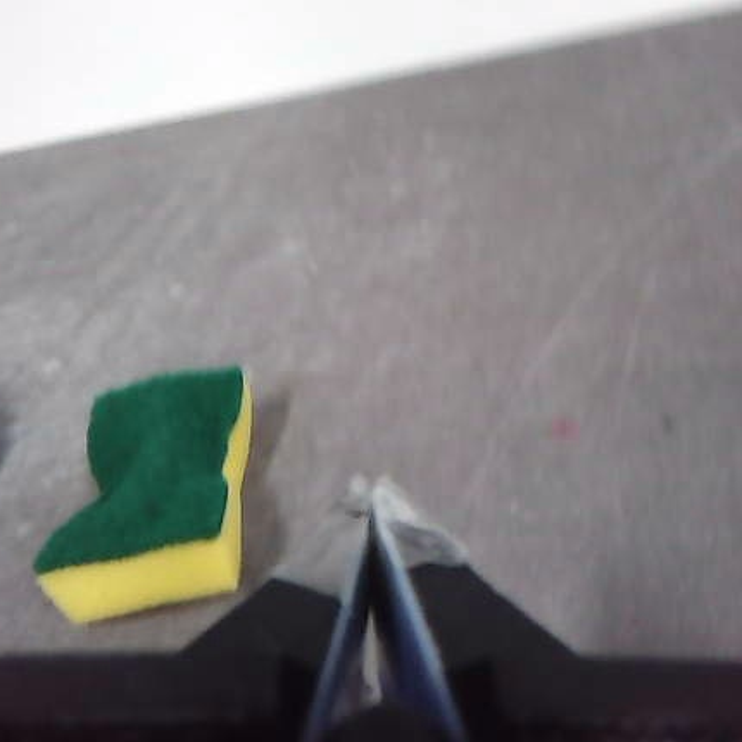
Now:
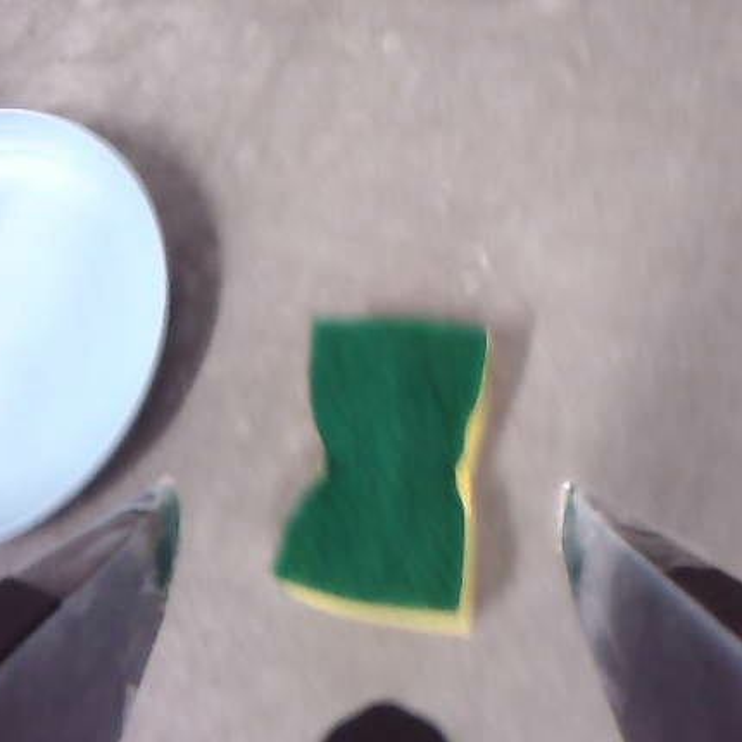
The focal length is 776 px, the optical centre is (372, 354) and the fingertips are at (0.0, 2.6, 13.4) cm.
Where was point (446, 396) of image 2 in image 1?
[207, 406]
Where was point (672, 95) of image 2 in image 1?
[375, 272]
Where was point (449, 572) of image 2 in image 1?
[209, 506]
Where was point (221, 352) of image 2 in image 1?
[9, 483]
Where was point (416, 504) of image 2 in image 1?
[179, 474]
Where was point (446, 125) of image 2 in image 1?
[217, 317]
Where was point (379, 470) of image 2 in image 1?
[145, 462]
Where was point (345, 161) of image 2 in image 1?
[136, 351]
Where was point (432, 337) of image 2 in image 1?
[196, 380]
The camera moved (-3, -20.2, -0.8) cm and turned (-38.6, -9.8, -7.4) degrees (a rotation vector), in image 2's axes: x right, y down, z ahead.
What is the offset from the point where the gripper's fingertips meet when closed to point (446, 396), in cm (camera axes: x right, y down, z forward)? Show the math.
Same point in image 1: (207, 406)
Lens distortion: small
With the camera's turn undone = (207, 406) rotated by (38.6, 9.8, 7.4) degrees = (360, -197)
Disparity in y = -197 - 396 = -593 px
Pixels from centre = -197 - 354 = -551 px
Depth = (focal length * move down - pixels from centre * move ahead) / disparity = (776 * (-20.2) - (-551) * (-0.8)) / (-593) = (-15675.2 - 440.8) / (-593) = -16116 / (-593) = 27.2 cm
Right of the camera = (x - centre x) * depth / focal length = (446 - 372) * 27.2 / 776 = 2.6 cm
Down from the camera = (y - centre y) * depth / focal length = (396 - 354) * 27.2 / 776 = 1.5 cm
Offset = (right, down, depth) - fingertips = (2.6, 1.5, 27.2) - (0.0, 2.6, 13.4) = (2.6, -1.1, 13.8) cm
Between the fingers? no
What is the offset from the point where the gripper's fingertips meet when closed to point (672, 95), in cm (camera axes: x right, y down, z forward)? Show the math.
Same point in image 1: (375, 272)
Lens distortion: small
With the camera's turn undone = (375, 272) rotated by (38.6, 9.8, 7.4) degrees = (604, -409)
Disparity in y = -409 - 95 = -504 px
Pixels from centre = -409 - 354 = -763 px
Depth = (focal length * move down - pixels from centre * move ahead) / disparity = (776 * (-20.2) - (-763) * (-0.8)) / (-504) = (-15675.2 - 610.4) / (-504) = -16285.6 / (-504) = 32.3 cm
Right of the camera = (x - centre x) * depth / focal length = (672 - 372) * 32.3 / 776 = 12.5 cm
Down from the camera = (y - centre y) * depth / focal length = (95 - 354) * 32.3 / 776 = -10.8 cm
Offset = (right, down, depth) - fingertips = (12.5, -10.8, 32.3) - (0.0, 2.6, 13.4) = (12.5, -13.4, 18.9) cm
Between the fingers? no
